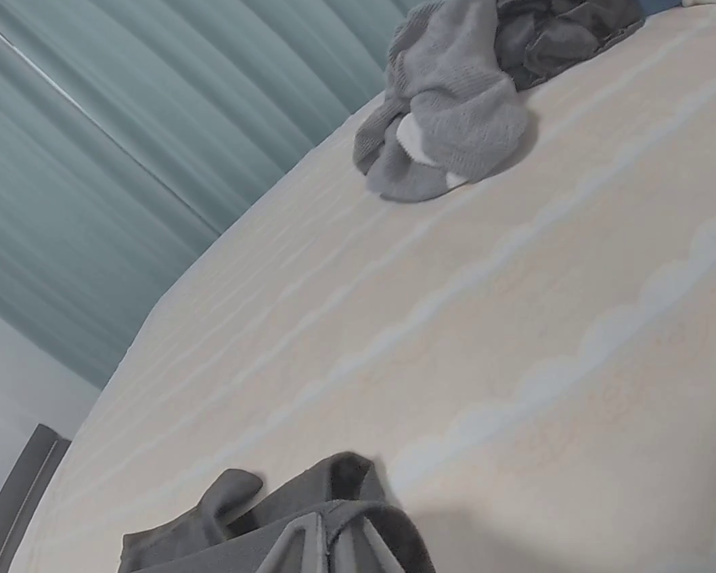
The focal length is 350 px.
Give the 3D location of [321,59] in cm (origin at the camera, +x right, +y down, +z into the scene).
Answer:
(-12.2, -89.2, 126.9)

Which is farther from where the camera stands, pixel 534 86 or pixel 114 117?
pixel 114 117

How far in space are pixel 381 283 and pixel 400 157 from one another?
140 millimetres

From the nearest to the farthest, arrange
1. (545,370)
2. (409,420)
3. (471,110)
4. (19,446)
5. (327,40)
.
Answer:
(545,370) < (409,420) < (471,110) < (327,40) < (19,446)

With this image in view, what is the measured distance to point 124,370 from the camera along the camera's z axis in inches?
31.84

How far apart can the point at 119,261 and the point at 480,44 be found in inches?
75.82

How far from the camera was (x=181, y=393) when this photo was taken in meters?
0.359

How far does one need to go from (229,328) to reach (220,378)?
9.5cm

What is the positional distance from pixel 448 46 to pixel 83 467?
0.806m

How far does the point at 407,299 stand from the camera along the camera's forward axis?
206 millimetres

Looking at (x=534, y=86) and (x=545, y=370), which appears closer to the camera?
(x=545, y=370)

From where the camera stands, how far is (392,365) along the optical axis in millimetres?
174

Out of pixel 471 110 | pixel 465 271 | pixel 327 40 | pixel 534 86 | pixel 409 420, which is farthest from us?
pixel 327 40

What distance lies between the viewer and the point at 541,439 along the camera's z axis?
10.2cm

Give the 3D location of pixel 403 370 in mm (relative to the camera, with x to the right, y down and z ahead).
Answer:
(23, 40, 167)

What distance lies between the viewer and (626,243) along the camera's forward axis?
0.429ft

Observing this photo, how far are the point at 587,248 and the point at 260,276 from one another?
1.288 feet

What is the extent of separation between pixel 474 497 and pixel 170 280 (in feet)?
6.254

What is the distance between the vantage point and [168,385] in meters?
0.420

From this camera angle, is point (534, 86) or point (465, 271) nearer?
point (465, 271)

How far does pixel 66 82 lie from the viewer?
1.129 metres

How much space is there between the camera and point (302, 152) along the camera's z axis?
4.756 ft

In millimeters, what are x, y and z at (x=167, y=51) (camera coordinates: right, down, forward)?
(-728, -973, 1162)
